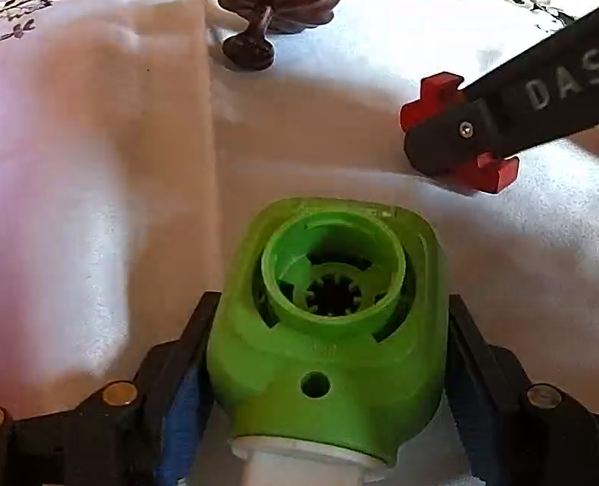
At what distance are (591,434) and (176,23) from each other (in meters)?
0.260

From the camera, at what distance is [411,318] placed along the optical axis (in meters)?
0.089

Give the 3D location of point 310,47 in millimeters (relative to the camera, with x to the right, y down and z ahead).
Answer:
(5, -97, 216)

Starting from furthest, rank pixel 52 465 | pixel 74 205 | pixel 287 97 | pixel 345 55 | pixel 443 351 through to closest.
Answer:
1. pixel 345 55
2. pixel 287 97
3. pixel 74 205
4. pixel 443 351
5. pixel 52 465

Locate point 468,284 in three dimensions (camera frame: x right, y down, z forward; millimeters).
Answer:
(49, 13, 131)

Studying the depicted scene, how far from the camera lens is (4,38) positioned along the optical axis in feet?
0.782

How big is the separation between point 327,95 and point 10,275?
0.143m

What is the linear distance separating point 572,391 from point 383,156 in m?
0.104

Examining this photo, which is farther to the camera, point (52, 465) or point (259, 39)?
point (259, 39)

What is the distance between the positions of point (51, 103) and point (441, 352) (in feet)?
0.647

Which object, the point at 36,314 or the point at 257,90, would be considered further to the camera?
the point at 257,90

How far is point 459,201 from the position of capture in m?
0.151

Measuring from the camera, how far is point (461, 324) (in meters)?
0.098

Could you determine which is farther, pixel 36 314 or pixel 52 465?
pixel 36 314

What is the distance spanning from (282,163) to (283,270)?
0.238ft

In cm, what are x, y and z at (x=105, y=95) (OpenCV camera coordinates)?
(-9.0, -6.5, 19.3)

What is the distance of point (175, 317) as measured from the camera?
125 millimetres

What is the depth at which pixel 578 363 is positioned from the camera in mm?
111

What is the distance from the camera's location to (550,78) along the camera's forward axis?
64 millimetres

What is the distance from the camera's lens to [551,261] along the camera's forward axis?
0.437ft

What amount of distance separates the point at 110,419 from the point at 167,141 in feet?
0.399

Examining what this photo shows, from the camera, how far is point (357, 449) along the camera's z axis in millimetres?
76

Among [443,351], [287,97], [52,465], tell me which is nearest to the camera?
[52,465]
